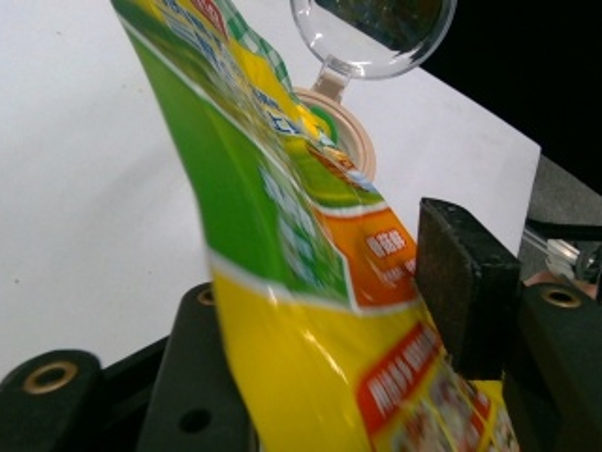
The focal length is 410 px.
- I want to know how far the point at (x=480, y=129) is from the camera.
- 41.0 cm
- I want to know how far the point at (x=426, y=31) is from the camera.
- 19.9 cm
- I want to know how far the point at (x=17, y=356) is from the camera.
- 20.9 cm
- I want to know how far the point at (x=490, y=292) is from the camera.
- 7.8 cm
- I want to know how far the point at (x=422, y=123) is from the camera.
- 38.7 cm
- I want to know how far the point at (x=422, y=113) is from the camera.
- 39.4 cm
